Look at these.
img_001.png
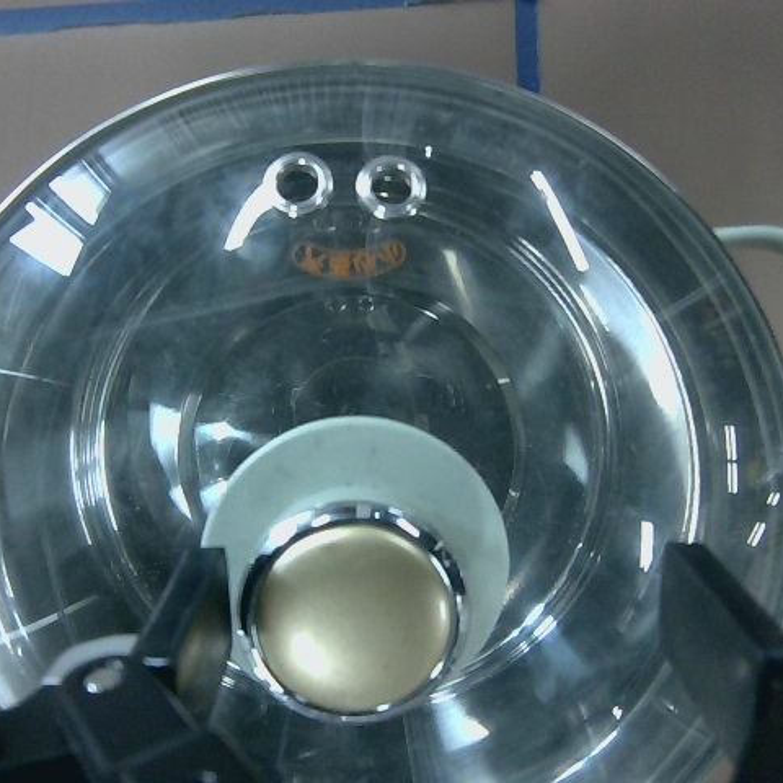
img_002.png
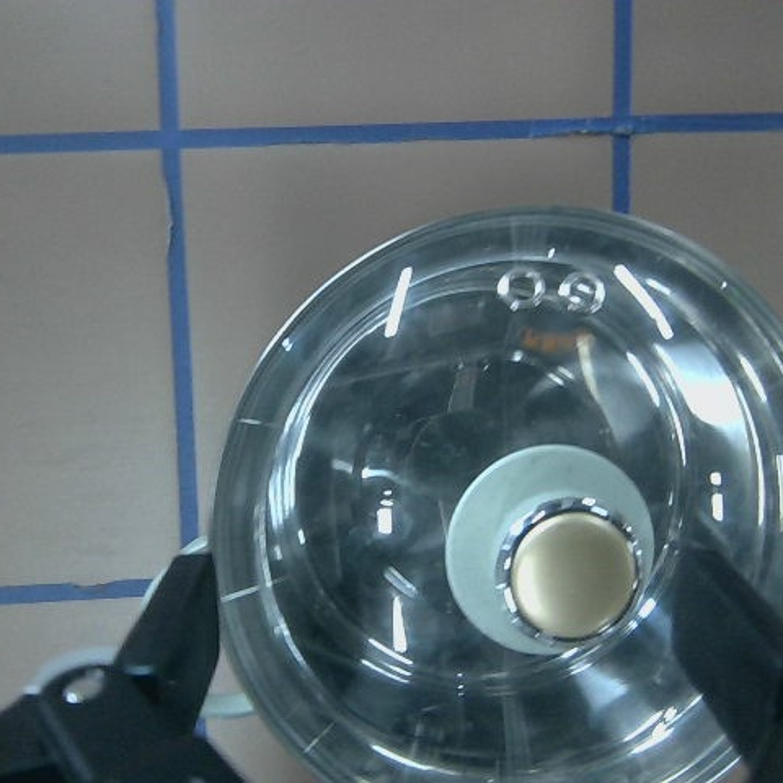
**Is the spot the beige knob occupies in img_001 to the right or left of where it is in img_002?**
left

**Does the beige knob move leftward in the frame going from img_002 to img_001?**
yes

